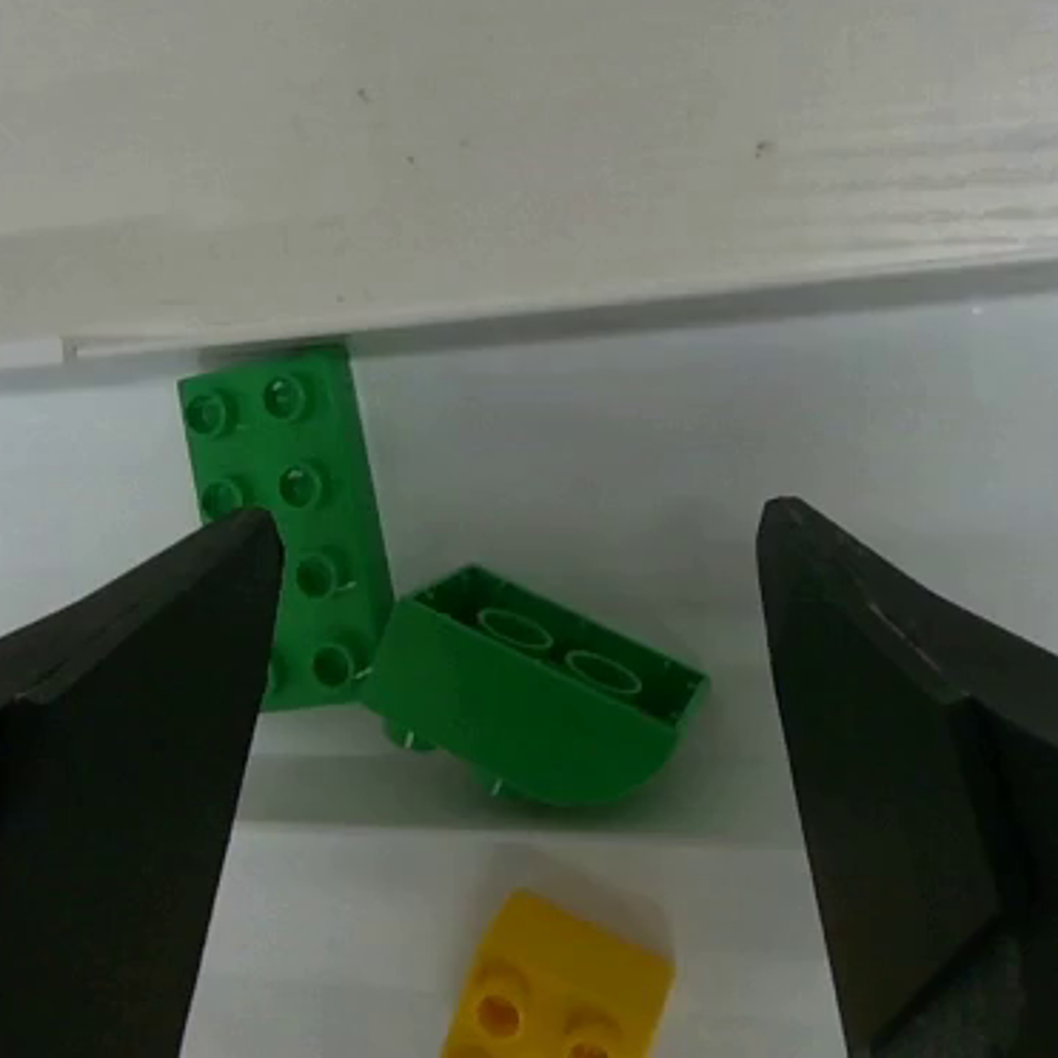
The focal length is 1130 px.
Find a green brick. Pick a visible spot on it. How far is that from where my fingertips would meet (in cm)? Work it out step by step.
Where the fingertips would meet: pixel (515, 527), depth ≈ 14.9 cm
Green brick: pixel (269, 423), depth ≈ 19.8 cm
Ahead = object depth - fingertip depth = 19.8 - 14.9 = 4.9 cm
Right of the fingertips ≈ -4.5 cm
Down from the fingertips ≈ -1.2 cm
Distance = √(ahead² + right² + down²) = √(4.9² + (-4.5)² + (-1.2)²) = 6.8 cm
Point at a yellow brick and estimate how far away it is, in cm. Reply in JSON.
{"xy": [560, 988], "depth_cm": 17.8}
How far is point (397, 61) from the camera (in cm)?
20.8
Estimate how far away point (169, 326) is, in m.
0.22
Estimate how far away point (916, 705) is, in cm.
8.5
